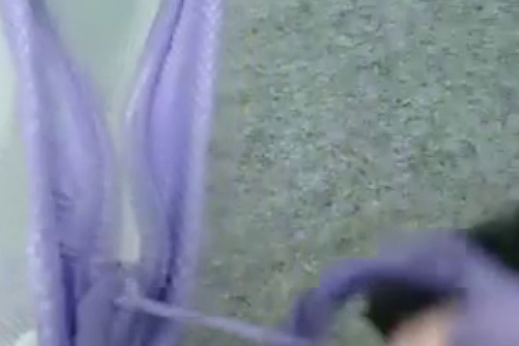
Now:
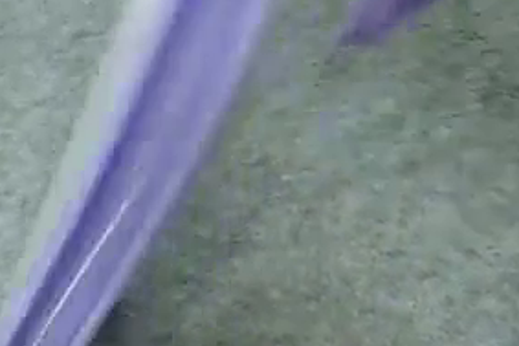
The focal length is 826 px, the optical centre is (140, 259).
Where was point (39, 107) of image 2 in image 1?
out of view
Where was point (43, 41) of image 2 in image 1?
out of view
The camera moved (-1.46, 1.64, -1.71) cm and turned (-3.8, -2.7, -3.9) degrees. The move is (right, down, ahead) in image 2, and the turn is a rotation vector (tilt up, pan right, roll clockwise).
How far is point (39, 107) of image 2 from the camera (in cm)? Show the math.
Match in image 1: out of view, so can't triangulate
Depth ≈ 39.9 cm
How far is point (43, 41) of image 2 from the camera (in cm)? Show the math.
Match in image 1: out of view, so can't triangulate
Depth ≈ 42.7 cm
